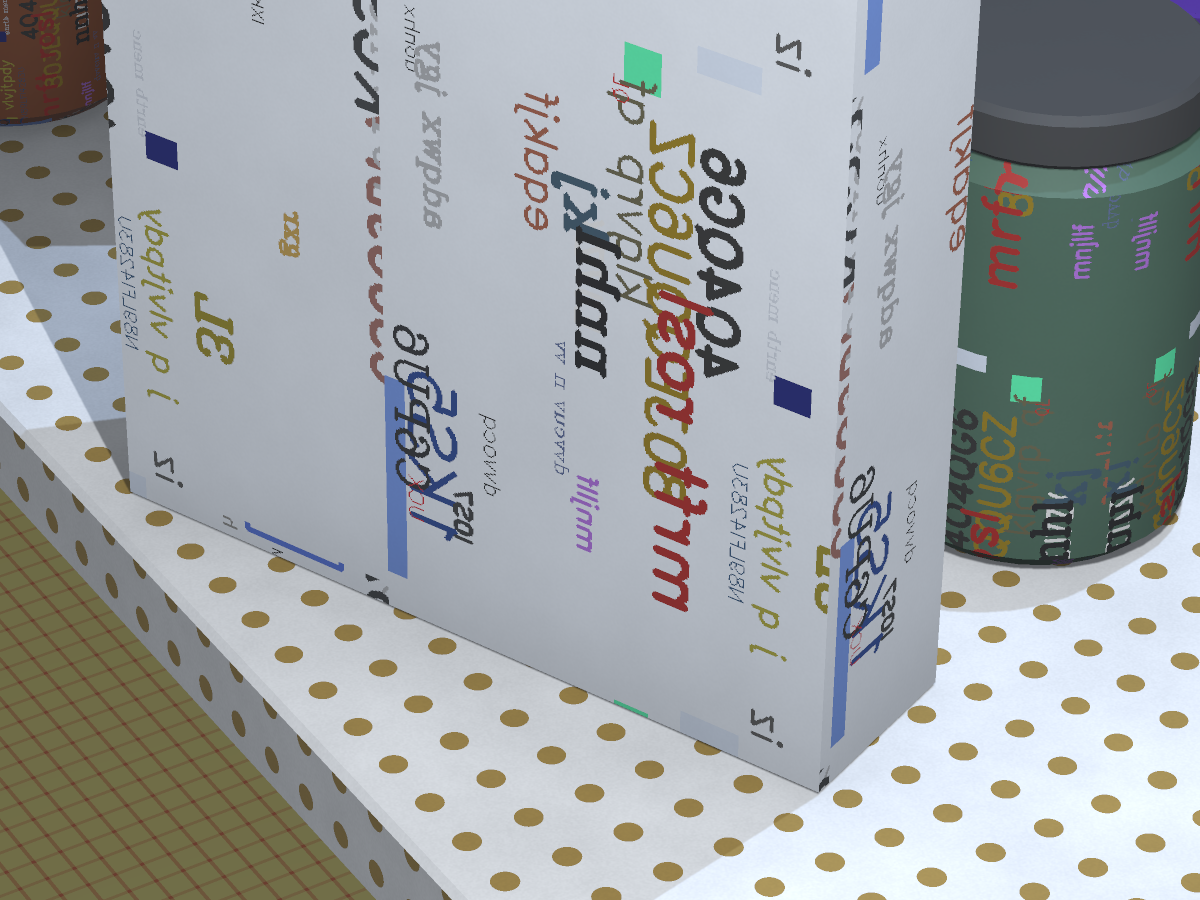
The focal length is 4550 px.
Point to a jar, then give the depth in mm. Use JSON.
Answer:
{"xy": [1077, 280], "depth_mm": 1117}

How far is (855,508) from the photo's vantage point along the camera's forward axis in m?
1.06

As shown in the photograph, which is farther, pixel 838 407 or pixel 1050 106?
pixel 1050 106

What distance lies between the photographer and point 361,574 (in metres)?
1.16

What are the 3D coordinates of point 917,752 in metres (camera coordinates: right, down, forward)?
(0.077, 0.074, 1.109)

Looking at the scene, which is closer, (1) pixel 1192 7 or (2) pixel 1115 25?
(2) pixel 1115 25

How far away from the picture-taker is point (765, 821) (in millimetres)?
1087

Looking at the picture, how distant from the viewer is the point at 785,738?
1.09 meters

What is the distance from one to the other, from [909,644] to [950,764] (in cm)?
3.1

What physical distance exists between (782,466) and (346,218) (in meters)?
0.13

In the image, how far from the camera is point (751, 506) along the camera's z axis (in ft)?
3.49

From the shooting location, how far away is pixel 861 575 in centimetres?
107.3

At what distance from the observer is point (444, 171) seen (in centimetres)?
107.0

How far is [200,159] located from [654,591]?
0.508 feet

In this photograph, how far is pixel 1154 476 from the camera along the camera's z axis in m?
1.17

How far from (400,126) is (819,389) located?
122 mm

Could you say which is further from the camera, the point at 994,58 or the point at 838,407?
the point at 994,58

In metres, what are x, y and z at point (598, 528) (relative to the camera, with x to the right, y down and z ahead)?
(0.000, 0.019, 1.097)
